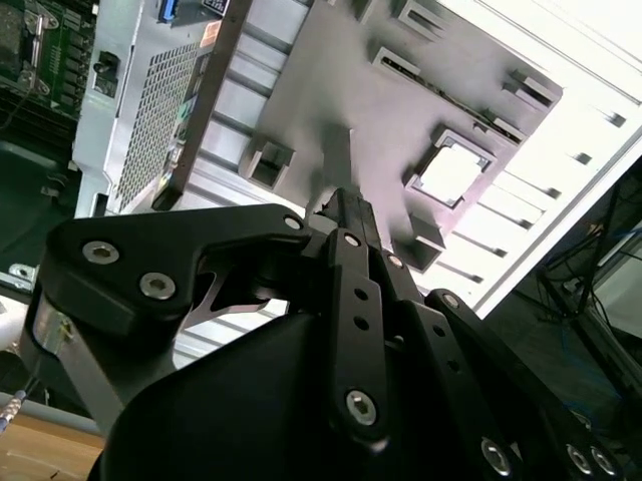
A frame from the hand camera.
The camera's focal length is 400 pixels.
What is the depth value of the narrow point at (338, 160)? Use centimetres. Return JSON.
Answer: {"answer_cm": 29.7}
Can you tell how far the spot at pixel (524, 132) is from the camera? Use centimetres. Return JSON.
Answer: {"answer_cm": 34.9}
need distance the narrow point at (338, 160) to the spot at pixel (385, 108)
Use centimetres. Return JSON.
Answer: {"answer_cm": 8.4}
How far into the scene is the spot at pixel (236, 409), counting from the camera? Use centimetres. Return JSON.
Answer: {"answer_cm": 6.1}
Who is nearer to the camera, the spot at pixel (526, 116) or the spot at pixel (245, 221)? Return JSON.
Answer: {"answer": "spot at pixel (245, 221)"}
